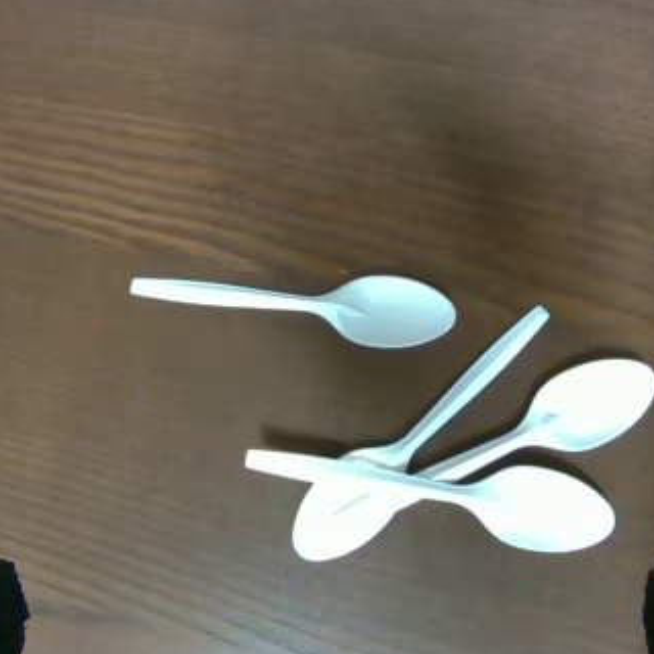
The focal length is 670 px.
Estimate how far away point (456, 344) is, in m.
0.333
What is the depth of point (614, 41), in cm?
36.8
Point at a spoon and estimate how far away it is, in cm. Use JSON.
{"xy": [546, 514], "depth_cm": 30.5}
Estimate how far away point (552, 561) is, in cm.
30.6
